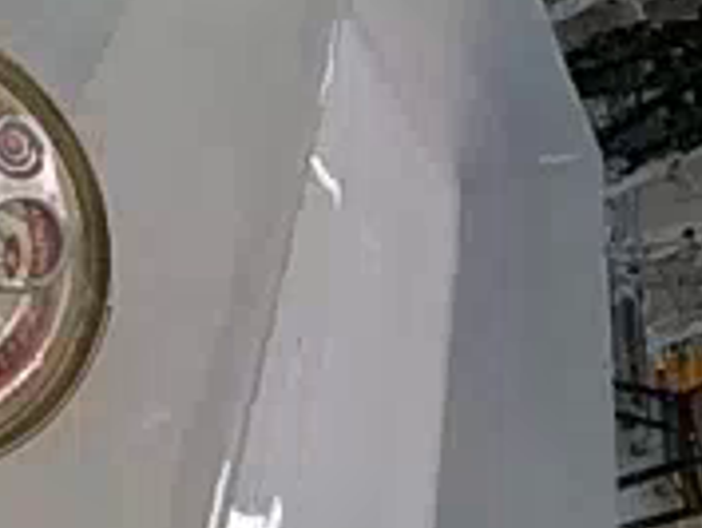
* **the point at [339, 291] camera distance (millimeters):** 368
* **depth margin the point at [489, 129] over the point at [331, 422] (millimeters):** 145
* **the point at [692, 236] distance from lens (millimeters):** 4361
* **the point at [307, 61] to the point at [136, 93] straight line (millimeters):** 63
* **greater camera distance (the point at [307, 61], the point at [208, 474]):** point at [307, 61]
* **spatial distance the point at [331, 422] to the point at [692, 236] (millimeters):** 4373
* **true distance the point at [489, 129] to the point at [339, 291] (millimeters):** 171
* **the point at [136, 93] range from camera (millimeters):** 229
